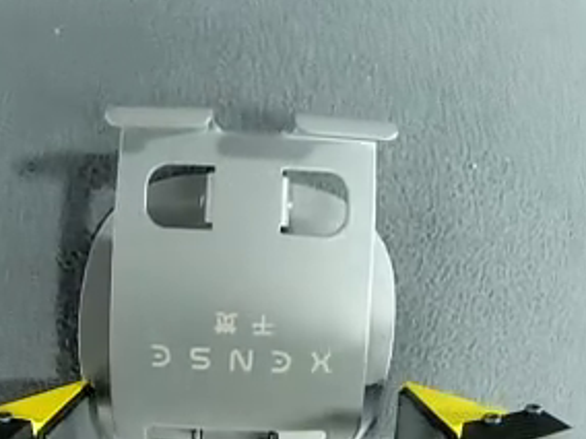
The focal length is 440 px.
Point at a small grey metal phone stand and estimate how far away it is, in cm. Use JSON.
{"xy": [238, 295], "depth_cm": 9.4}
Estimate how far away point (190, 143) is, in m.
0.10
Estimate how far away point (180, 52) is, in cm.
11.3
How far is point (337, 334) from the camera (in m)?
0.09
